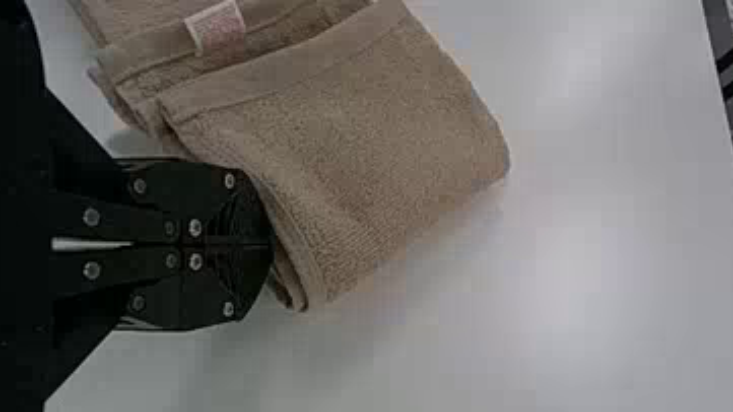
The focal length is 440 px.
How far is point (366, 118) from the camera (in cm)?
25.2
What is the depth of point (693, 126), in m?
0.48
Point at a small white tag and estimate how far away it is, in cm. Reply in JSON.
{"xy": [216, 25], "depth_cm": 23.3}
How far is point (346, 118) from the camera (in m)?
0.24
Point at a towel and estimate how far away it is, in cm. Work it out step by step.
Position in the image: (350, 118)
Opposite edges: (285, 49), (407, 241)
Size in pixels = √((407 − 285)² + (241 − 49)²) = 227 px
True size ≈ 12.7 cm
Depth = focal length × true size ÷ size in pixels = 440 × 12.7 ÷ 227 = 24.6 cm
